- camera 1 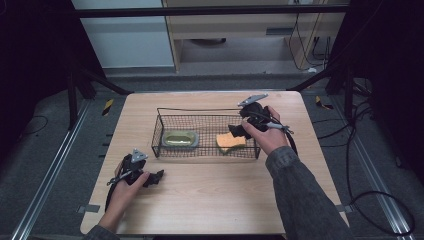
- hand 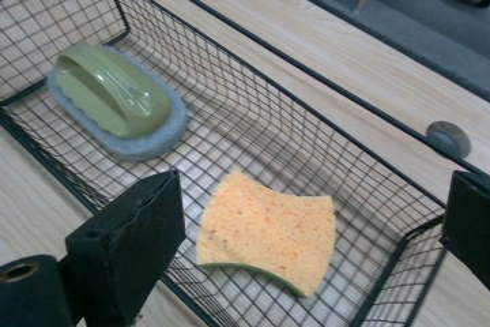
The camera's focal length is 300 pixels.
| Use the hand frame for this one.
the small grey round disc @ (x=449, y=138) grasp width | 0.050 metres |
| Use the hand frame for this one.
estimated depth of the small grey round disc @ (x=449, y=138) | 0.317 metres |
